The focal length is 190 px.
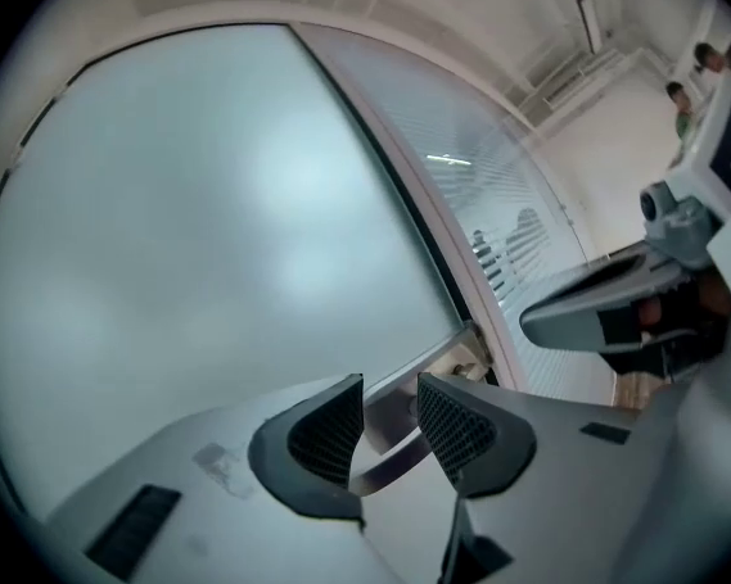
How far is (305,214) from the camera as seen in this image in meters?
0.222

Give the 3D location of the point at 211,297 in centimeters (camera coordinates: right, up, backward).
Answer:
(-15.1, -0.7, -16.8)

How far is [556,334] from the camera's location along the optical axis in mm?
89

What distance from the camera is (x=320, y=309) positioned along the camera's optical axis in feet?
0.668

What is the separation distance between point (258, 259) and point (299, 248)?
4.6cm

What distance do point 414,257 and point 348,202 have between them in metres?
0.119

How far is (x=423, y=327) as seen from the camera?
240mm

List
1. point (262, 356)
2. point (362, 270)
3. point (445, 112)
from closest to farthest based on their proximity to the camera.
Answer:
point (262, 356) → point (362, 270) → point (445, 112)

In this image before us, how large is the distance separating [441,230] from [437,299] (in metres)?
0.100

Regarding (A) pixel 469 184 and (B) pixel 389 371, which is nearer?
(B) pixel 389 371

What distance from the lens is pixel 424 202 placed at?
26.1cm

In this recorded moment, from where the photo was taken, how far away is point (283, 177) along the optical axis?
0.222m

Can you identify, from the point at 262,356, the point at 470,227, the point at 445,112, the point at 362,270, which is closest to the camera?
the point at 262,356

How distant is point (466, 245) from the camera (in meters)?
0.262

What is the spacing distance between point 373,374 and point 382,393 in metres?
0.024

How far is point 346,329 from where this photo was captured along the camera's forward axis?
208 mm

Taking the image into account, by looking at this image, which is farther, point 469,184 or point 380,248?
point 469,184

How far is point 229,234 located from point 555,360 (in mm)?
682

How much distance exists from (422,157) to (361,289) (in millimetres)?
288

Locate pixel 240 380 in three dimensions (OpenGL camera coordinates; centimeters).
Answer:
(-11.7, -8.3, -16.1)

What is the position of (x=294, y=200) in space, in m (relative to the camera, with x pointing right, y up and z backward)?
(-0.089, 0.111, -0.221)

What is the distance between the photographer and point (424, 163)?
0.307 metres

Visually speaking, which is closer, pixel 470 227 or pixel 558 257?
pixel 470 227
